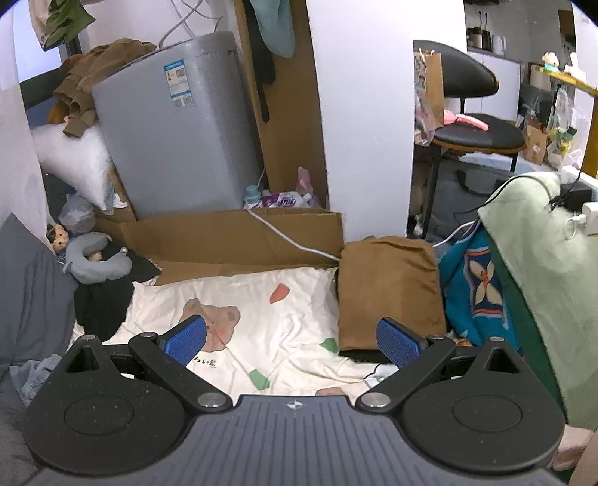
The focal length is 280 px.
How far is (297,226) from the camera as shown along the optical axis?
0.846 meters

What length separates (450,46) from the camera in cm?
82.4

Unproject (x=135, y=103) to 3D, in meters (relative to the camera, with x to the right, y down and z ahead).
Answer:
(-0.518, -0.488, 0.690)

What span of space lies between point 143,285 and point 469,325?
1078 mm

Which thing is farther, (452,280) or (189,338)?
(452,280)

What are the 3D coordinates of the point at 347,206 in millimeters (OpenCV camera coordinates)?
(150, -139, 803)

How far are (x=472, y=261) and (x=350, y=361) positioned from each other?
1.292ft

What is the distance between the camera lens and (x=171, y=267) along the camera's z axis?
3.510 ft

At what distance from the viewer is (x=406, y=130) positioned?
62.5cm

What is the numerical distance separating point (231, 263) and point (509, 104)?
9.824ft

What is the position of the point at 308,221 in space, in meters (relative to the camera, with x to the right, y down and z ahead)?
(0.037, -0.096, 0.826)

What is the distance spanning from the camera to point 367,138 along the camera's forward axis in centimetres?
65.7

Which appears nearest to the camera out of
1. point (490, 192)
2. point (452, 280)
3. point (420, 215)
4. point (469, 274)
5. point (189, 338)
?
point (189, 338)

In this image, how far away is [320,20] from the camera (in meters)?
0.459

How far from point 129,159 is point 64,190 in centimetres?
38.4

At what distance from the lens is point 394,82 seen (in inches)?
21.49

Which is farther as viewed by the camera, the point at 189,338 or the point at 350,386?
the point at 350,386

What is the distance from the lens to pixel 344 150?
0.687 m

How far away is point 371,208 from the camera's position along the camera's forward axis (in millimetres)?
796

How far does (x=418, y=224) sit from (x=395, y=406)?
1.080 m

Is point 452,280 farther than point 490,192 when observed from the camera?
No

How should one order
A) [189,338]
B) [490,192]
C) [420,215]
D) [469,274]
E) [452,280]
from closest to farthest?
[189,338] < [469,274] < [452,280] < [490,192] < [420,215]

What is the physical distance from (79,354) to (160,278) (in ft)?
3.544
